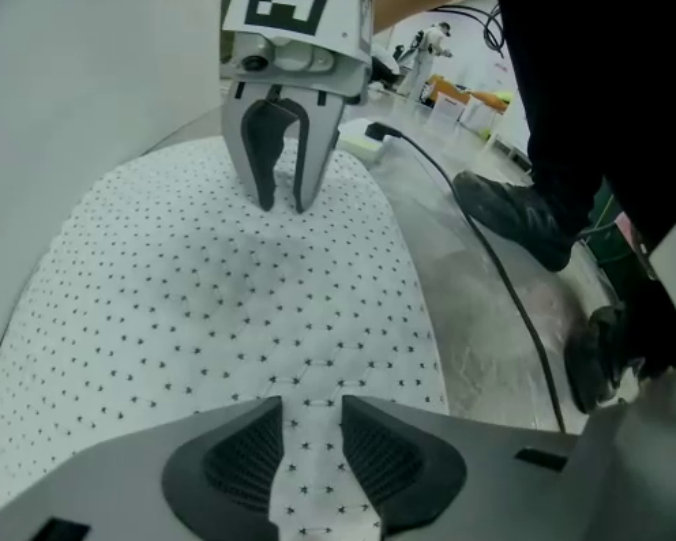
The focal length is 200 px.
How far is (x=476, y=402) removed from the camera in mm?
129

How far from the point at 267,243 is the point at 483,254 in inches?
10.64

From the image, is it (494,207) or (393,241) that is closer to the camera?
(393,241)

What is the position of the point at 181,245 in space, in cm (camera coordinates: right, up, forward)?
(-12.0, 2.2, 13.5)

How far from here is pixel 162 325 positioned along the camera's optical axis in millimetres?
97

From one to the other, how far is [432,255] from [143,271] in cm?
26.4

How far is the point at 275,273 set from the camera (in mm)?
144

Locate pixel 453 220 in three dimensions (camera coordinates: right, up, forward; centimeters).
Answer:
(16.9, 7.6, 28.8)

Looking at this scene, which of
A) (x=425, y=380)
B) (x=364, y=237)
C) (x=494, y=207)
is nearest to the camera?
(x=425, y=380)

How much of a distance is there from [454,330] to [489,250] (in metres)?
0.17

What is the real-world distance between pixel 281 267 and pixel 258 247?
1.05 inches

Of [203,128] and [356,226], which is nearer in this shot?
[356,226]

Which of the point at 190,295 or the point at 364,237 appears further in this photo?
the point at 364,237

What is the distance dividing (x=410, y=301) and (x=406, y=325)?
0.074ft

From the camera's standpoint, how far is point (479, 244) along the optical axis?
0.881 ft

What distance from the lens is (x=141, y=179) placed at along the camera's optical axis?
16.9cm

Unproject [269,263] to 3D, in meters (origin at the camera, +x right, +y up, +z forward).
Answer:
(-0.050, 0.006, 0.147)

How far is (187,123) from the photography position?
0.34 meters

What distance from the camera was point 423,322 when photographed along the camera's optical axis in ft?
0.51

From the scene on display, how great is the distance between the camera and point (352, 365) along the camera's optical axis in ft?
0.39

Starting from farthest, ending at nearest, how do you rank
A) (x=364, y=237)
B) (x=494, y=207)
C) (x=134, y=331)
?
(x=494, y=207)
(x=364, y=237)
(x=134, y=331)

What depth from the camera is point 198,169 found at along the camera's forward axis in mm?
195

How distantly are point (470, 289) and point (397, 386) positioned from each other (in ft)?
0.46
